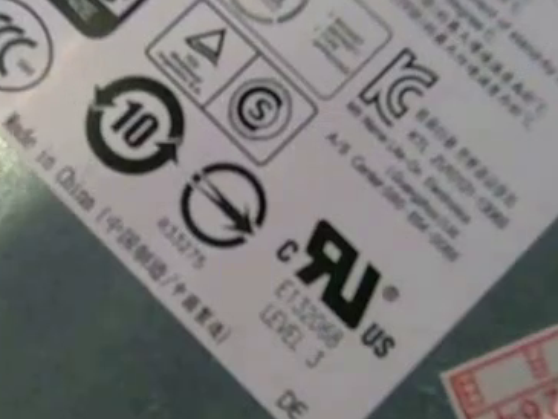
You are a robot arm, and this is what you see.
I'd like the distance from the camera to the grey power supply seen at column 14, row 340. Measure in cm.
Approx. 3.9cm.
Measure the straight-line distance from the grey power supply seen at column 14, row 340 to the point at column 465, row 182. Measure in cm.
Approx. 3.3cm.
How far is the point at column 503, row 335 from where the picture was taken? Measure in cm.
Approx. 4.4cm.
Say the depth of the point at column 167, row 219. Measure in cm.
Approx. 4.1cm.
Now find how far the point at column 519, row 318 is from the point at column 113, row 74. Measure in cm.
Approx. 3.3cm.
Need depth of the point at column 444, row 305 from the camera. Measure in cm.
Approx. 4.3cm.
distance camera the point at column 220, row 207
Measure in cm.
Approx. 4.2cm.
distance from camera to the point at column 519, row 318? Measure in cm.
Approx. 4.4cm.
